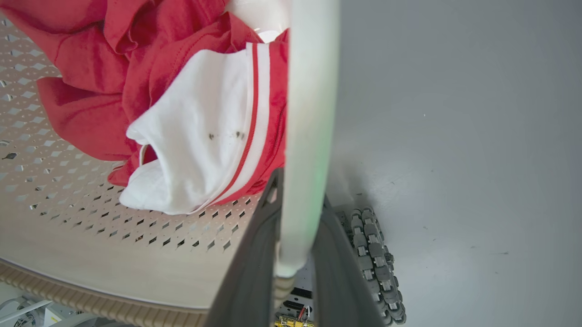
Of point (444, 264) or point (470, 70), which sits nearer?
point (470, 70)

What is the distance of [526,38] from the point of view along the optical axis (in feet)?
1.082

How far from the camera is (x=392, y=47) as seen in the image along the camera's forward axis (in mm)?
377

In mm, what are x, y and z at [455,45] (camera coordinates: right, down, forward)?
(271, -190, 355)

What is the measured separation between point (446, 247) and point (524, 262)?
0.165m

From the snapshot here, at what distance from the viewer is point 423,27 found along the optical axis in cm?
35.9

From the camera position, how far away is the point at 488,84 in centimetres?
36.2

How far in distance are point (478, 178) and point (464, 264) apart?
205 mm

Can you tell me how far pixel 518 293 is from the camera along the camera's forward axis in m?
0.475

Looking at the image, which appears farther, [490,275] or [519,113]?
[490,275]

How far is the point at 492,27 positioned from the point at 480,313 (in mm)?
622

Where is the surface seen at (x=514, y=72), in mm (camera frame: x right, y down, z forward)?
(368, -145, 349)

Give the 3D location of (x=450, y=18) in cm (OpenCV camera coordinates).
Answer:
(25.8, -22.8, 34.6)

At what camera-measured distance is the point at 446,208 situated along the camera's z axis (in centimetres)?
44.6

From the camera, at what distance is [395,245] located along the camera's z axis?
0.499 metres

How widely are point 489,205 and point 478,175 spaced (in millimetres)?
70

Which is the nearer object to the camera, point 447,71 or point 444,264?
point 447,71

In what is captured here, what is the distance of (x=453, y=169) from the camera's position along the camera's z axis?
1.373 feet

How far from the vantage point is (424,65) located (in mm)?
375

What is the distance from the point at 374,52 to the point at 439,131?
0.185 metres
